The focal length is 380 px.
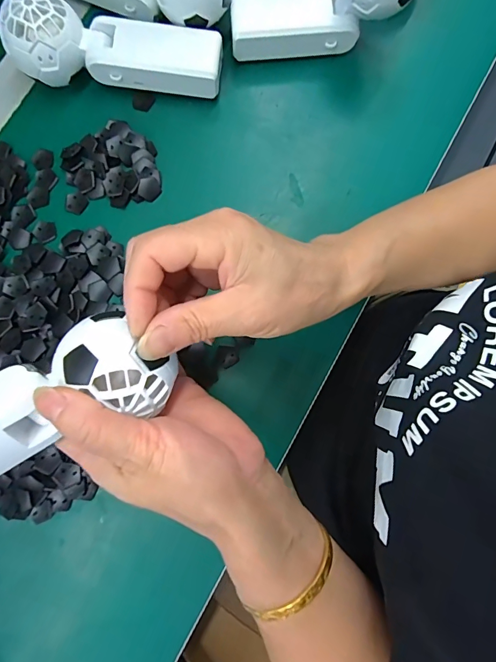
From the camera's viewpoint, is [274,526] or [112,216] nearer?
[274,526]

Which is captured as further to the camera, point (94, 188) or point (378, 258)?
point (94, 188)

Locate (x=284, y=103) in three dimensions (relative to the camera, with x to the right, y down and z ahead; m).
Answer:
(0.032, -0.201, 0.326)

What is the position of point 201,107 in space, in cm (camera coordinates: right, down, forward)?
(-4.1, -19.7, 32.4)

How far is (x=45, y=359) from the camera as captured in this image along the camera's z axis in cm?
28.5

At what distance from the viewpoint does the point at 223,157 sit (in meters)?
0.32

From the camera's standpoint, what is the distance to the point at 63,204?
1.035ft

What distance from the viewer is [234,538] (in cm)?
18.1

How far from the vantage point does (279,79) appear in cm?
33.0

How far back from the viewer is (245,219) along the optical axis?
17.8 centimetres

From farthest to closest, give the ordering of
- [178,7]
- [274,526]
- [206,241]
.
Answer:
[178,7], [274,526], [206,241]

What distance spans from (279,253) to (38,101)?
0.968 ft

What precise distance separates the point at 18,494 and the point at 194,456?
18.9cm

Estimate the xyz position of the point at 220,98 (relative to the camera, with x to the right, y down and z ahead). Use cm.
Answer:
(-2.4, -20.4, 32.3)

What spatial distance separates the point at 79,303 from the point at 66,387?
0.14 meters

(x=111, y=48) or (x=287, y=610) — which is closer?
(x=287, y=610)

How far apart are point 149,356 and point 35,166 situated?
9.58 inches

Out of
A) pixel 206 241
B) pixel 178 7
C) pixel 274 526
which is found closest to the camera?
pixel 206 241

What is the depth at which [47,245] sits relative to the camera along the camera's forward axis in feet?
1.02

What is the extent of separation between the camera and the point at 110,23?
295mm

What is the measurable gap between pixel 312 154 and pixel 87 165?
0.19 metres

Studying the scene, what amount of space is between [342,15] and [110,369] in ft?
1.10

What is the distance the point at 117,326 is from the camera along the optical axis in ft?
0.61
